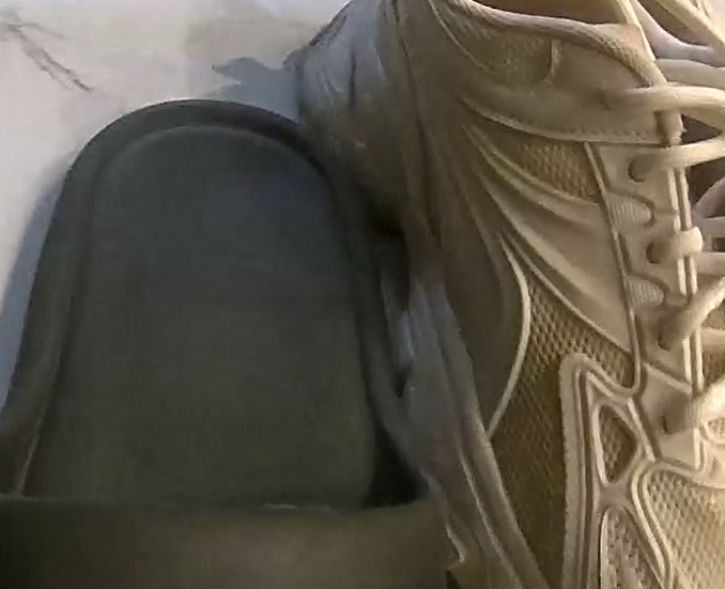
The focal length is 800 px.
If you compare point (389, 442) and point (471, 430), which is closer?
point (389, 442)

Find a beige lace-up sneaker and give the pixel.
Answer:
(596, 272)

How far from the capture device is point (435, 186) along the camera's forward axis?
0.743 ft

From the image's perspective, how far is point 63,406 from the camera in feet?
0.53

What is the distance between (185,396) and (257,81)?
173mm

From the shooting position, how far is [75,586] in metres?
0.11

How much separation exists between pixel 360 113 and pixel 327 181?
0.109 ft

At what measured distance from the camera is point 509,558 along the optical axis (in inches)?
7.47

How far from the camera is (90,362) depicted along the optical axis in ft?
0.56

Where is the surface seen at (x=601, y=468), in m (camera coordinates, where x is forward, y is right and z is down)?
(0.184, 0.059, 0.039)

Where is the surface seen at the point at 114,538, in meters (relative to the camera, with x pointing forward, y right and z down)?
(0.108, -0.035, 0.035)

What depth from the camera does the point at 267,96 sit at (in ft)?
0.99

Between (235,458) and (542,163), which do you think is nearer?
(235,458)

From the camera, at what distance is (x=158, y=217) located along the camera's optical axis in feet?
0.66

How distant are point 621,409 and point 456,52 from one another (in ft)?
0.34

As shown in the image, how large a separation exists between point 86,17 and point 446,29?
172 millimetres

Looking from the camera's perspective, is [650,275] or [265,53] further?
[265,53]

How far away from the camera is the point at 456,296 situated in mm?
218
